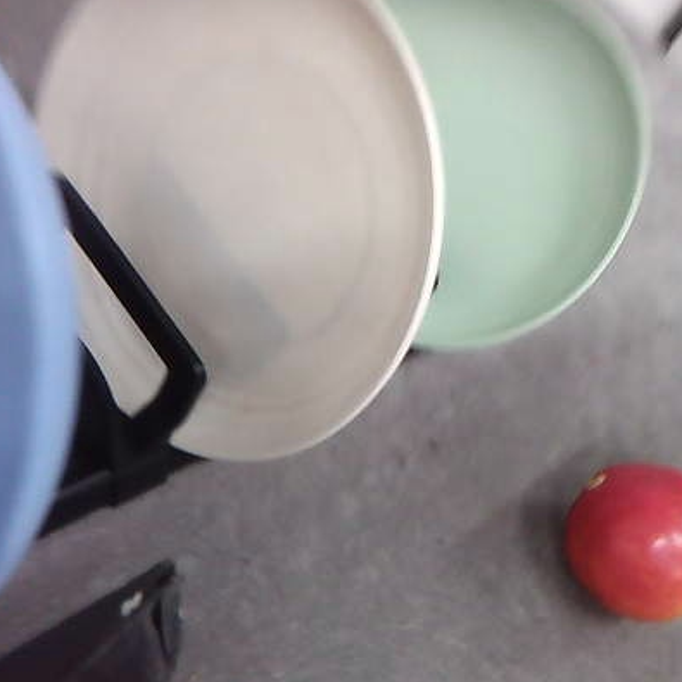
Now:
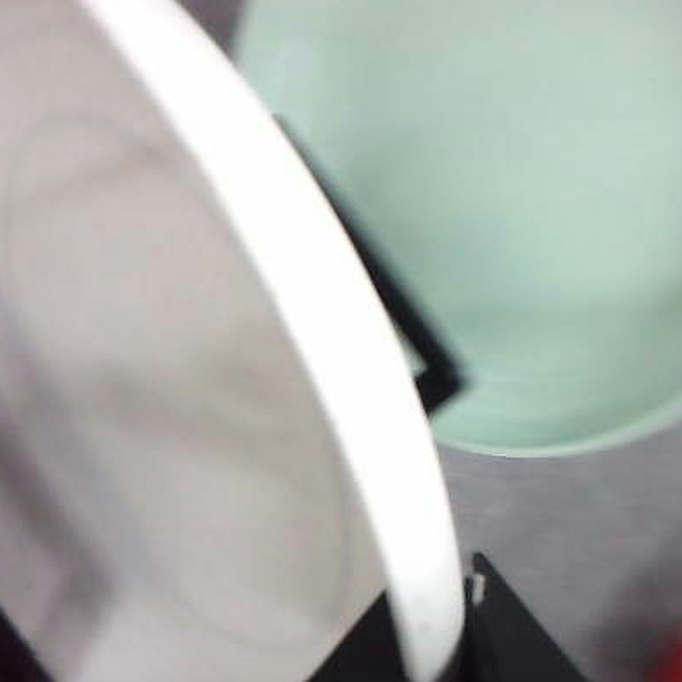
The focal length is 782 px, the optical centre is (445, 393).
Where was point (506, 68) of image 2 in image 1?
[460, 117]
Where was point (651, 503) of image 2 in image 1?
[552, 431]
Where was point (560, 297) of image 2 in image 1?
[493, 250]
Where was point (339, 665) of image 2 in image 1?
on the gripper
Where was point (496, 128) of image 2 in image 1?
[453, 151]
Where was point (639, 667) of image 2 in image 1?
[549, 531]
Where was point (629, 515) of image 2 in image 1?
[537, 436]
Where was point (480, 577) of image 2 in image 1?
on the gripper
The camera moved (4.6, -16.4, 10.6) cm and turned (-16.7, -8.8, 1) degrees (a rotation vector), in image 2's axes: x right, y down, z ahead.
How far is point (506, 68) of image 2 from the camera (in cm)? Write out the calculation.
In image 1: (460, 117)
Lens distortion: small
Without the rotation = (460, 117) rotated by (16.7, 8.8, -1) degrees = (587, -187)
Disparity in y = -187 − 68 = -255 px
Pixels from centre = -187 − 393 = -580 px
Depth = (focal length × move down − pixels from centre × move ahead) / disparity = (782 × (-16.4) − (-580) × 10.6) / (-255) = (-12824.8 − (-6148)) / (-255) = -6676.8 / (-255) = 26.2 cm
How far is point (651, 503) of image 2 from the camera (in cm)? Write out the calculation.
In image 1: (552, 431)
Lens distortion: small
Without the rotation = (552, 431) rotated by (16.7, 8.8, -1) degrees = (683, 193)
Disparity in y = 193 − 503 = -310 px
Pixels from centre = 193 − 393 = -200 px
Depth = (focal length × move down − pixels from centre × move ahead) / disparity = (782 × (-16.4) − (-200) × 10.6) / (-310) = (-12824.8 − (-2120)) / (-310) = -10704.8 / (-310) = 34.5 cm
